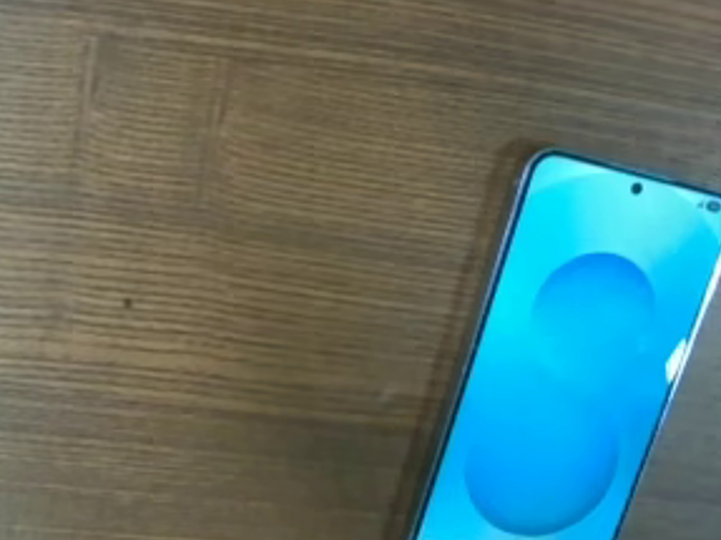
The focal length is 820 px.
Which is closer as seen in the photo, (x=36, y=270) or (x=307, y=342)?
(x=36, y=270)

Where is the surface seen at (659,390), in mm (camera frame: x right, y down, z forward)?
(93, 39, 273)

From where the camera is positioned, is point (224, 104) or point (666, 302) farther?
point (666, 302)

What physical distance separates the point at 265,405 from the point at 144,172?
0.262 ft

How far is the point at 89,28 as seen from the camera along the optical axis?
21.7 cm

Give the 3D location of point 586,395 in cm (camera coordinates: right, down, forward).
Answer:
(6.9, 4.0, 26.7)

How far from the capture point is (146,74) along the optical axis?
22.3cm

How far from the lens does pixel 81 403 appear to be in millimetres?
234

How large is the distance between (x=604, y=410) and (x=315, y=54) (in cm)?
14.3

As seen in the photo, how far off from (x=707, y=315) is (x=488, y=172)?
0.296ft

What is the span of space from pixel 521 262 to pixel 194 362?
0.103 metres

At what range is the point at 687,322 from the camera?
0.271 m

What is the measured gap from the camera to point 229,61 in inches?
9.00

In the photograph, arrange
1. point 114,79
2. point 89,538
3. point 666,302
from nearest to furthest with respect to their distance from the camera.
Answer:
point 114,79 → point 89,538 → point 666,302

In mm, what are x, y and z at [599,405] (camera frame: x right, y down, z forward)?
(74, 43, 269)

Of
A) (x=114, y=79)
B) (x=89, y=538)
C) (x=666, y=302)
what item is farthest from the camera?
(x=666, y=302)

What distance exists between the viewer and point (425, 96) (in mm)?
245

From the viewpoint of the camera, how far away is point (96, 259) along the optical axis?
0.228 metres

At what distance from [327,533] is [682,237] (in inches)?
5.62

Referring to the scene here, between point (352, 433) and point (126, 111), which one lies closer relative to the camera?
point (126, 111)

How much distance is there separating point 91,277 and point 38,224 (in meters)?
0.021

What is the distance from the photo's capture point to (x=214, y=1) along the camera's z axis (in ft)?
0.737

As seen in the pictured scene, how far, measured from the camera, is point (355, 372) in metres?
0.255
